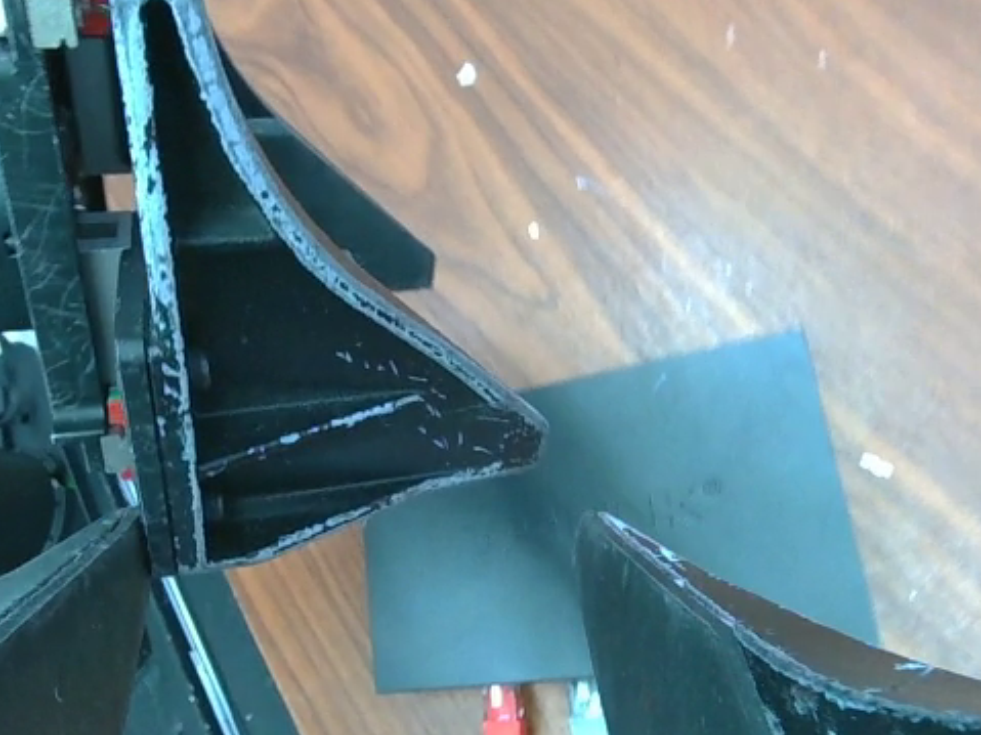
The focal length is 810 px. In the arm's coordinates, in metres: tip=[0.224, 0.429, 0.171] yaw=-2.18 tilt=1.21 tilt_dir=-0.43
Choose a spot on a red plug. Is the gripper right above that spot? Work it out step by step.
Red plug: at (504, 733)
Where the gripper would land: (550, 594)
Offset right in the picture: about -0.020 m
Offset up in the picture: about -0.045 m
Picture right, in the arm's axes = (cos(yaw), sin(yaw)) = (cos(-2.18), sin(-2.18)) = (-0.572, -0.820)
Picture up, in the arm's axes = (-sin(yaw), cos(yaw)) = (0.820, -0.572)
Move = offset right * picture right + offset up * picture up = -0.020 * (-0.572, -0.820) + (-0.045) * (0.820, -0.572) = (-0.025, 0.042) m
Goal = tip + move = (0.224, 0.429) + (-0.025, 0.042) = (0.199, 0.471) m
Distance to move = sqrt((-0.025)^2 + 0.042^2) = 0.049 m
Lined up (within 0.02 m)? 0.049 >= 0.02, so no
